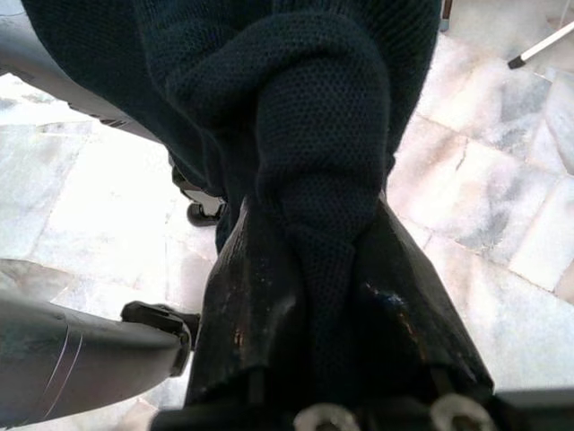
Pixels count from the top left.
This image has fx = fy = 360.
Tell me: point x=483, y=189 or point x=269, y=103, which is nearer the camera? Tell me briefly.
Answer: Weighing point x=483, y=189 against point x=269, y=103 for camera distance, the nearer is point x=269, y=103.
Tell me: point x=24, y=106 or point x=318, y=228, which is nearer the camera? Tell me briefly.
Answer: Weighing point x=24, y=106 against point x=318, y=228 for camera distance, the nearer is point x=318, y=228.
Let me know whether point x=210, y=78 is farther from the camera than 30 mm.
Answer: Yes
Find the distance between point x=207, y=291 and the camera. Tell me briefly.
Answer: The camera is separated from point x=207, y=291 by 64 mm.
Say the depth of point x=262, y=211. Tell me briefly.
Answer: The range from the camera to point x=262, y=211 is 68 mm.
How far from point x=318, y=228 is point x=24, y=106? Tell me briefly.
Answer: A string stretched from point x=24, y=106 to point x=318, y=228 would measure 1106 mm.
